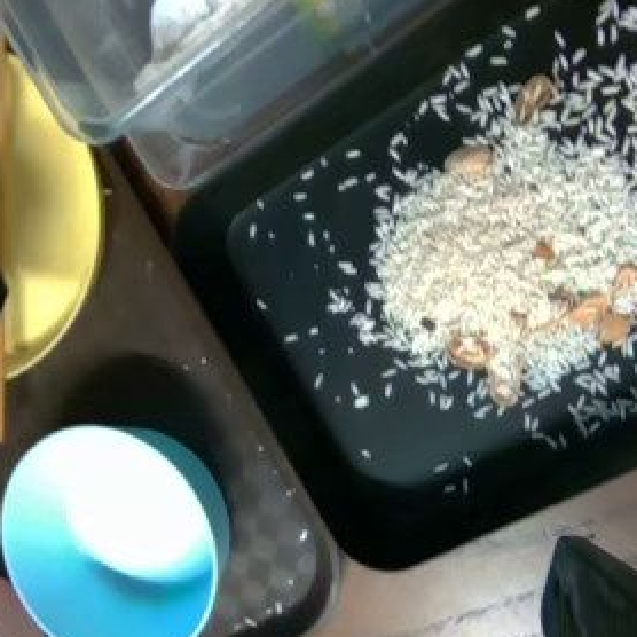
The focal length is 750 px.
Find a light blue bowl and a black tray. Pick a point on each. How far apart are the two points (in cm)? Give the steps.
Light blue bowl: pixel (115, 477), depth: about 39.8 cm
Black tray: pixel (402, 512), depth: about 34.7 cm
Difference in the image plane: about 14.2 cm
Depth difference = 39.8 - 34.7 = 5.1 cm
Straight-line distance = sqrt(difference in the image plane^2 + depth difference^2) = sqrt(14.2^2 + 5.1^2) = 15.1 cm
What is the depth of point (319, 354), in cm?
35.4
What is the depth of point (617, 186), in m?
0.298
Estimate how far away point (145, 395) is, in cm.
39.3
